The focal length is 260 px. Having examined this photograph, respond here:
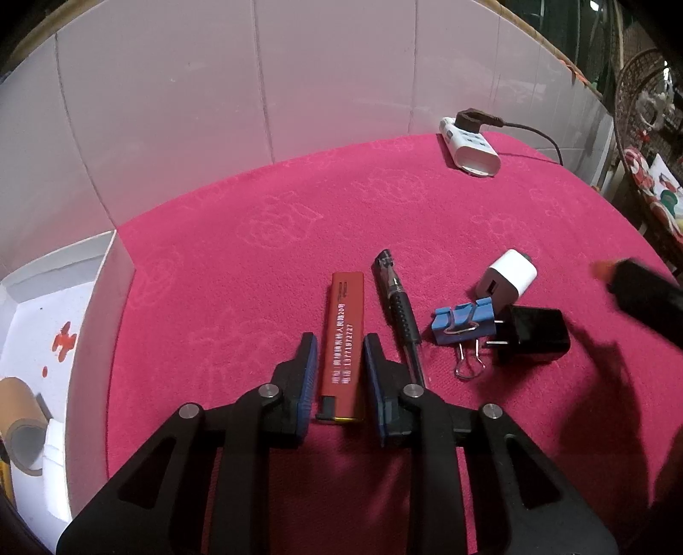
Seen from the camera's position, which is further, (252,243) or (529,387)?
(252,243)

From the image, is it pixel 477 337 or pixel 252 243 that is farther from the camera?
pixel 252 243

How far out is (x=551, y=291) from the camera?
142mm

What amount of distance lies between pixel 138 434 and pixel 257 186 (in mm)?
219

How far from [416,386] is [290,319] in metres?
0.078

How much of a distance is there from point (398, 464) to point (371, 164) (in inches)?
9.96

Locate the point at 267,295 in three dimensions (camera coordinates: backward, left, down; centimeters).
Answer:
(-14.8, 4.0, 0.9)

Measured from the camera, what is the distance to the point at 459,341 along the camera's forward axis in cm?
12.2

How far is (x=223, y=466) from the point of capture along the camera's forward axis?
46 mm

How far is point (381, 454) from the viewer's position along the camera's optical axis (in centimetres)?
9.3

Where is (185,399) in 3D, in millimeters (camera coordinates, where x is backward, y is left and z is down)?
(-106, 76, 60)

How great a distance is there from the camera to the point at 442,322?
121 mm

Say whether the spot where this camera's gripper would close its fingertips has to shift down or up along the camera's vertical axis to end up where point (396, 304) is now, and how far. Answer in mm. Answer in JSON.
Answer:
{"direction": "up", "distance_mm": 23}

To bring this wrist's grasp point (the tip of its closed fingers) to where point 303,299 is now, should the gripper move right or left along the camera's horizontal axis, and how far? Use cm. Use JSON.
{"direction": "left", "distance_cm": 1.9}

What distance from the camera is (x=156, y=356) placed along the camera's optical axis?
0.395 ft

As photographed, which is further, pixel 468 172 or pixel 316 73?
pixel 468 172

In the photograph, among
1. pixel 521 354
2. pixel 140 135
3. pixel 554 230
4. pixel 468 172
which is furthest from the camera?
pixel 468 172

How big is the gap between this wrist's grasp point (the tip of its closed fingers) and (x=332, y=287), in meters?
0.032

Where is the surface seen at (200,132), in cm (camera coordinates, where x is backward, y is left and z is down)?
(-19.6, 13.0, -14.0)

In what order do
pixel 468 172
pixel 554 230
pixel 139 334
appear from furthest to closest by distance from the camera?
pixel 468 172 > pixel 554 230 > pixel 139 334

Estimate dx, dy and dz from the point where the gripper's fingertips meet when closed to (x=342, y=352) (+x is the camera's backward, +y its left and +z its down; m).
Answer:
(0.019, -0.002, -0.004)

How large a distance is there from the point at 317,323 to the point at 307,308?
0.011 meters

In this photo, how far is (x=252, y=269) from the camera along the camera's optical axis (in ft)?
0.528

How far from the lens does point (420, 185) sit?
0.224m

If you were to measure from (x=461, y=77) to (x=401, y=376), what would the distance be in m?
0.409

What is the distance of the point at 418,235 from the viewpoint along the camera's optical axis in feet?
0.584

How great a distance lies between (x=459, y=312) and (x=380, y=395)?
6.5cm
